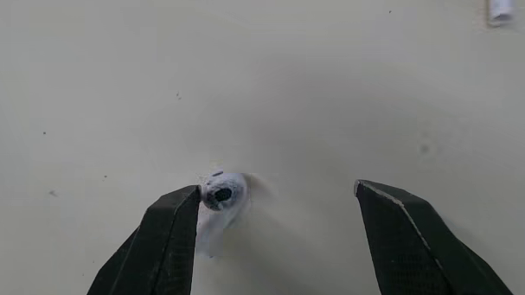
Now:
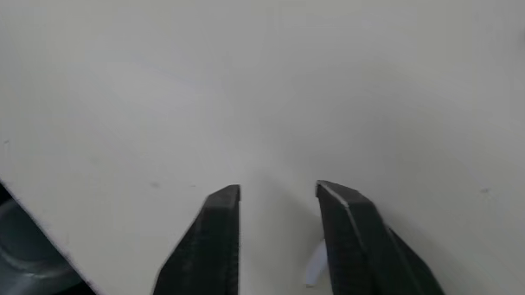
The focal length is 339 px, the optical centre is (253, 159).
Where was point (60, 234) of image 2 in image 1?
out of view
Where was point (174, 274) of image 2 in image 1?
on the gripper
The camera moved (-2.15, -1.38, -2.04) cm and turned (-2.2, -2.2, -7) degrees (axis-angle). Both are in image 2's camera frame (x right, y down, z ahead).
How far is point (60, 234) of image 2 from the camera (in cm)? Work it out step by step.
Same point in image 1: out of view, so can't triangulate
Depth by eye ≈ 15.6 cm
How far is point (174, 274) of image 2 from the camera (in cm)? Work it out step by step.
Same point in image 1: it moves with the camera, so can't triangulate
Depth by eye ≈ 6.4 cm
